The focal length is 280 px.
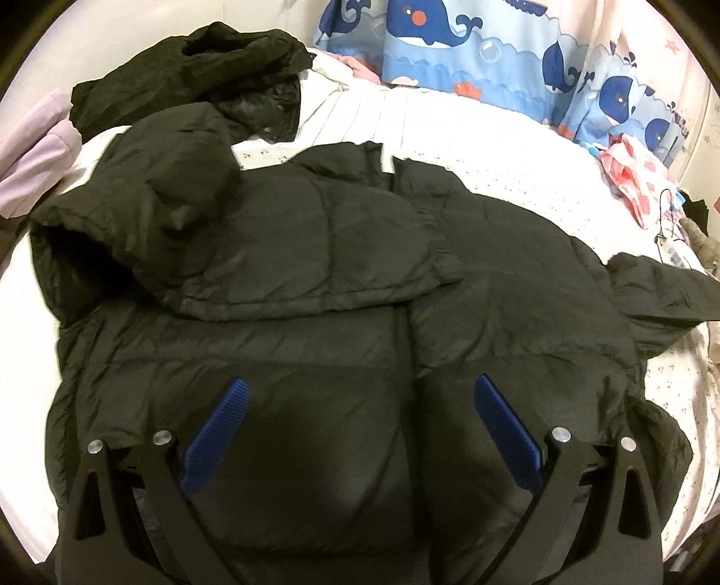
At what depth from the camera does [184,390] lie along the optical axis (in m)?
0.117

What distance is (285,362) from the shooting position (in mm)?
136

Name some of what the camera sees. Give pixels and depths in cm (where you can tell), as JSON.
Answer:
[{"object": "whale-print curtain", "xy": [450, 54]}, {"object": "black puffer jacket", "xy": [315, 351], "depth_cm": 14.2}]

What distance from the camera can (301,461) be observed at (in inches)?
4.05

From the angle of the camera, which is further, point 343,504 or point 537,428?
point 343,504

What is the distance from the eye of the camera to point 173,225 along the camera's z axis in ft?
0.361

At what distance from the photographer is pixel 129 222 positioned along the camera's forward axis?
0.088 meters

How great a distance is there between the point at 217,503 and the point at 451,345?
146 mm

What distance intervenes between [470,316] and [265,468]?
0.143 metres

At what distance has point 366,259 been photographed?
0.166 m

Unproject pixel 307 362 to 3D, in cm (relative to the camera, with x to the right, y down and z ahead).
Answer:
(-2.8, 3.1, 13.8)

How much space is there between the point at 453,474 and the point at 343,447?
5.2 centimetres

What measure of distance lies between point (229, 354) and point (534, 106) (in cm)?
104.1

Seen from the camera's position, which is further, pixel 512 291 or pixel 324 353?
pixel 512 291

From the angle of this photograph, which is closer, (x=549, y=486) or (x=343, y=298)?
(x=549, y=486)

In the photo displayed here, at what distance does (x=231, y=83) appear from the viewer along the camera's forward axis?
349 millimetres

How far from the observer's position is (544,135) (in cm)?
52.3

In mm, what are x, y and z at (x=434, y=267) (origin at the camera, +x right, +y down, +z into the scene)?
(47, -22, 175)
